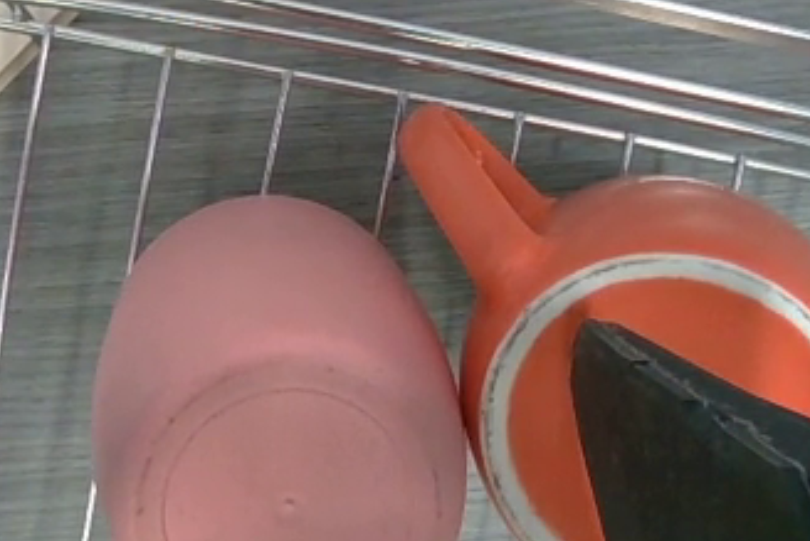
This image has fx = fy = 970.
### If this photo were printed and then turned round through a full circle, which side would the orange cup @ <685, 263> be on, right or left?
right

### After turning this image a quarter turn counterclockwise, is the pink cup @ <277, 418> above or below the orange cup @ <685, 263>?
below

